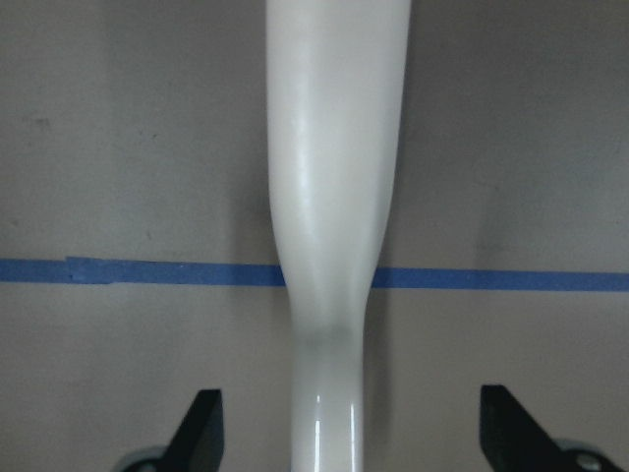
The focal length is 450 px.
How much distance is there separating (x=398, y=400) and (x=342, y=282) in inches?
4.67

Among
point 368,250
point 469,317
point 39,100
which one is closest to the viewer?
point 368,250

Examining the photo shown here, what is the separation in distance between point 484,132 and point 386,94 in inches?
3.23

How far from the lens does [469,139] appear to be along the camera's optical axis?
19.0 centimetres

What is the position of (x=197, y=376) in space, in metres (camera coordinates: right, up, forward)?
(-0.055, -0.064, 0.203)

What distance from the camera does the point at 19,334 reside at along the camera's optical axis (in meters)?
0.18

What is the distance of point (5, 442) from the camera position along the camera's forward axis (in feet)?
0.65

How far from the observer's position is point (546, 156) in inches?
7.79

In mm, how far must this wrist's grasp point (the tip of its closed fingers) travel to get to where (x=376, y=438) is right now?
84

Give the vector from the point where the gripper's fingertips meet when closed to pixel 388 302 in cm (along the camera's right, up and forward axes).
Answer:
(2.0, 2.8, 4.7)

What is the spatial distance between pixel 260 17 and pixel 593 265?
18.8 centimetres

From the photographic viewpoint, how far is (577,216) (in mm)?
209

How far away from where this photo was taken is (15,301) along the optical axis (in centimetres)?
18.1

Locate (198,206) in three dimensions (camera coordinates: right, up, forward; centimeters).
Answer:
(-4.9, 1.0, 18.1)

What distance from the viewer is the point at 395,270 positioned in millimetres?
202

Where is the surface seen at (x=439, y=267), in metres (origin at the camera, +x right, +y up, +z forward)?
(0.054, -0.016, 0.206)

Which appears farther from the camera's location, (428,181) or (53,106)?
(428,181)

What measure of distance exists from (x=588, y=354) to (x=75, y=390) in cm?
24.8

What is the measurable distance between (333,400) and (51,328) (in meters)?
0.13

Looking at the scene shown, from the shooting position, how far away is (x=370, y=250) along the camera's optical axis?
136mm

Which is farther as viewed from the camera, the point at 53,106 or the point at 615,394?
the point at 615,394

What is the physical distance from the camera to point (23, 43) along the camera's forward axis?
0.509 feet

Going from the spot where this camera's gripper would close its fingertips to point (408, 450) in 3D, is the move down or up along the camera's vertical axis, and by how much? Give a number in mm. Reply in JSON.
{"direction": "down", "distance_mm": 53}

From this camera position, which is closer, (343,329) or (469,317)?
(343,329)

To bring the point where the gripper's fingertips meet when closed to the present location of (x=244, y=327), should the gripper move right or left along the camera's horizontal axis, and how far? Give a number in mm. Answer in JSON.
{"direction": "left", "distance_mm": 44}

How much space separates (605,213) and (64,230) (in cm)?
23.5

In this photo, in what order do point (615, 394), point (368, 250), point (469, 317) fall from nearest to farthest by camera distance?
point (368, 250) → point (469, 317) → point (615, 394)
